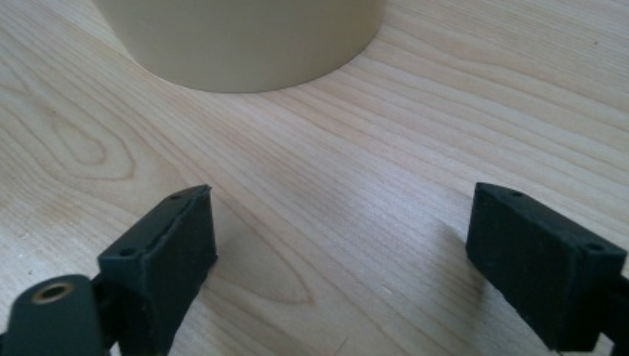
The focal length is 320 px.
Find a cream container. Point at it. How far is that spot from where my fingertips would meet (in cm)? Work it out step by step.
Where the fingertips would meet: pixel (339, 196), depth ~ 11.2 cm
Cream container: pixel (245, 37), depth ~ 11.0 cm
Forward = object depth - fingertip depth = 11.0 - 11.2 = -0.2 cm
Right of the fingertips ~ -3.2 cm
Down from the fingertips ~ -5.5 cm
Distance = sqrt(forward**2 + right**2 + down**2) = sqrt((-0.2)**2 + (-3.2)**2 + (-5.5)**2) = 6.4 cm
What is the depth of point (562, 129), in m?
0.12
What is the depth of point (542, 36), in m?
0.15
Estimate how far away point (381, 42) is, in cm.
14.7
